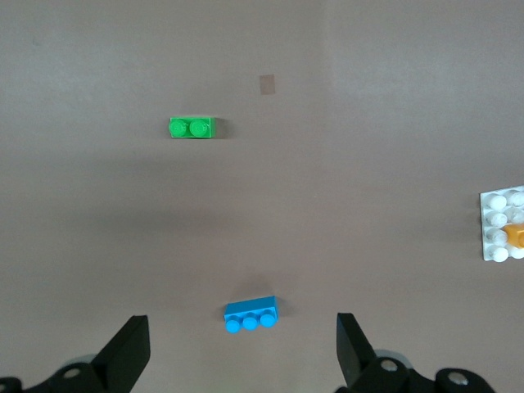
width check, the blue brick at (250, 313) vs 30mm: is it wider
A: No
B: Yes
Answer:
B
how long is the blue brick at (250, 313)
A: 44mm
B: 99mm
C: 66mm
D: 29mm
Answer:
B
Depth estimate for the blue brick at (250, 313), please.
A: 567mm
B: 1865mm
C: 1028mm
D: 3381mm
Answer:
A
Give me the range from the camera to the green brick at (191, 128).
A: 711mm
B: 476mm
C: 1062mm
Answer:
B
